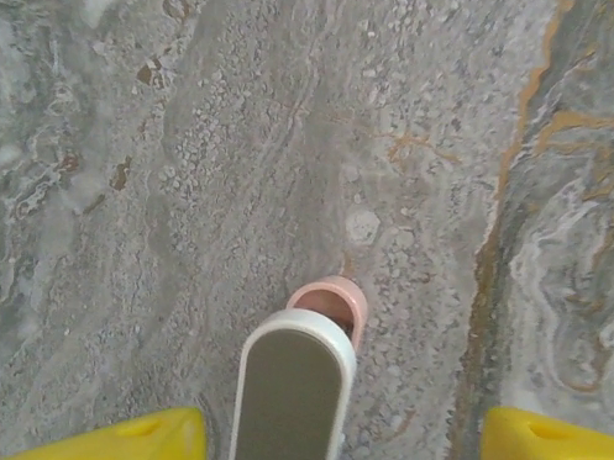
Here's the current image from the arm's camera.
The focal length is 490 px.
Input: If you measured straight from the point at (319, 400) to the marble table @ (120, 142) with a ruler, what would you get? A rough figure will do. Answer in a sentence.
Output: The segment joining the point at (319, 400) and the marble table @ (120, 142) has a length of 11 cm.
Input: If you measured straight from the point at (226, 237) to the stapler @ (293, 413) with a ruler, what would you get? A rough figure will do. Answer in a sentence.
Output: The segment joining the point at (226, 237) and the stapler @ (293, 413) has a length of 6 cm.
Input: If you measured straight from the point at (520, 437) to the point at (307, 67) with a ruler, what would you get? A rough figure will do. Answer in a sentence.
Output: The segment joining the point at (520, 437) and the point at (307, 67) has a length of 12 cm.
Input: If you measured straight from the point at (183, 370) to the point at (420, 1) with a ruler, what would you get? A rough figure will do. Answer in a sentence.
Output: The segment joining the point at (183, 370) and the point at (420, 1) has a length of 14 cm.
